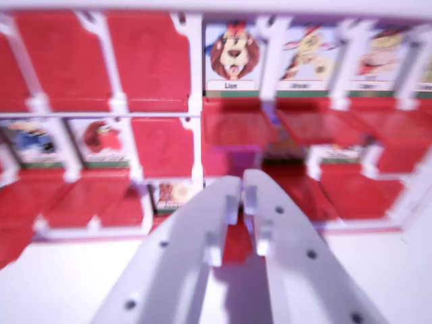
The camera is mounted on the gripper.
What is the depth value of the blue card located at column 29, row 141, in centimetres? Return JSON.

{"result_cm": 11.3}

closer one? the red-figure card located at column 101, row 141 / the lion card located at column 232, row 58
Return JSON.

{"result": "lion card"}

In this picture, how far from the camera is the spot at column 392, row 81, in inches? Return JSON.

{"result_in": 4.0}

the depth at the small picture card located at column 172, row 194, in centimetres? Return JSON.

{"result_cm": 14.1}

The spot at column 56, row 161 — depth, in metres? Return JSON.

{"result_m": 0.120}

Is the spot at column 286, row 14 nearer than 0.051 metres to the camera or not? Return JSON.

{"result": false}

